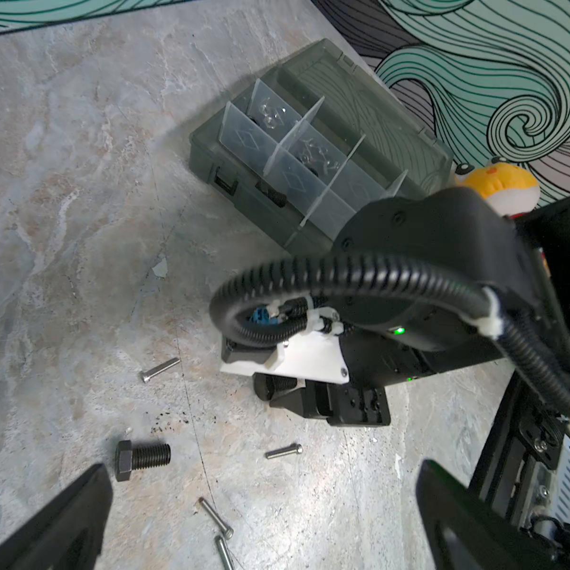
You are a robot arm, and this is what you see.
Input: What planar nudge makes the fingers point straight at the smoky-grey organiser box near (211, 153)? Reply in plain English.
Output: Shift it 5.9 cm left and 5.5 cm up.
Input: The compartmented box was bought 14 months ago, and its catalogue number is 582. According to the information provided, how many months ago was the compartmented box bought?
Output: 14 months ago
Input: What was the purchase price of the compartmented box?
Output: The photo cannot show that.
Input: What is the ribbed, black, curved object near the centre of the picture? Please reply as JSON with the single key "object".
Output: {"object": "corrugated cable conduit"}
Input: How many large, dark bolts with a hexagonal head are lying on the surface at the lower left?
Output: One bolt
